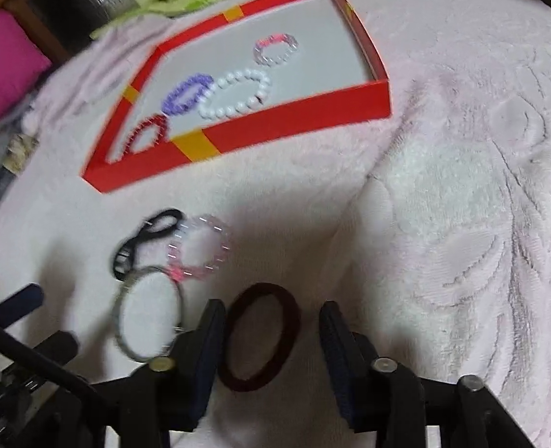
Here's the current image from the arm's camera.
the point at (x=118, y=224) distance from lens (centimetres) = 22.9
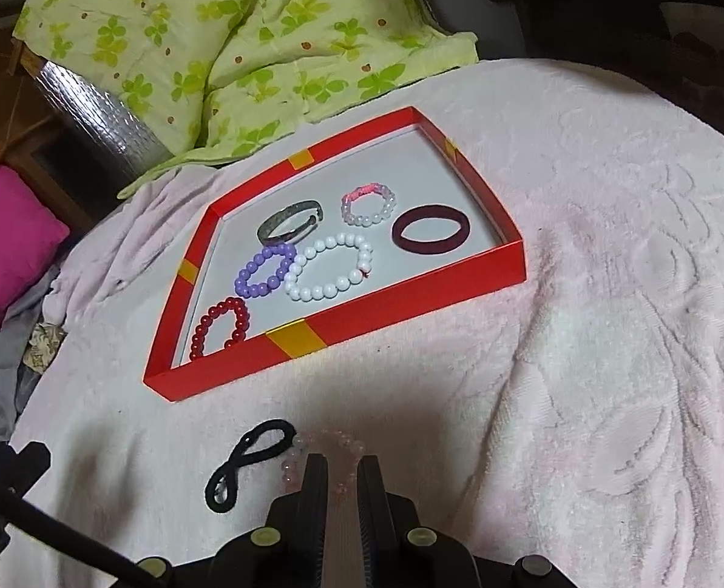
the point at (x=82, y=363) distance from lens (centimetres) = 41.2
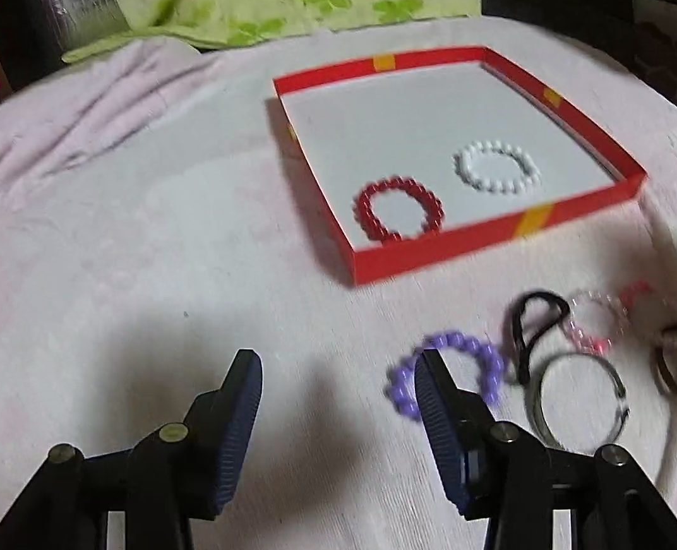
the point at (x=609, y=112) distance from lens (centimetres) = 35.0
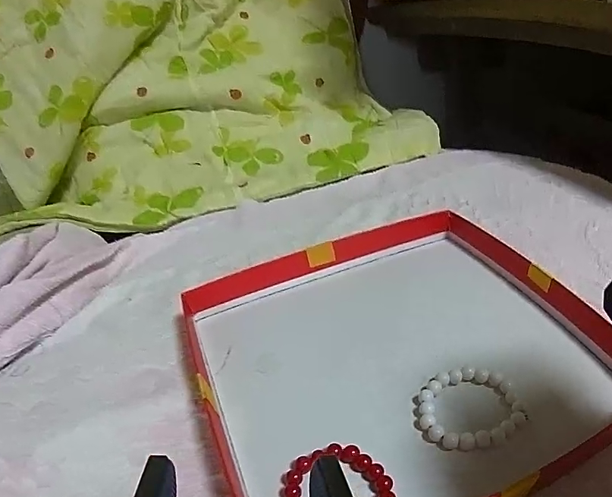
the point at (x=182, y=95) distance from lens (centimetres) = 75.4
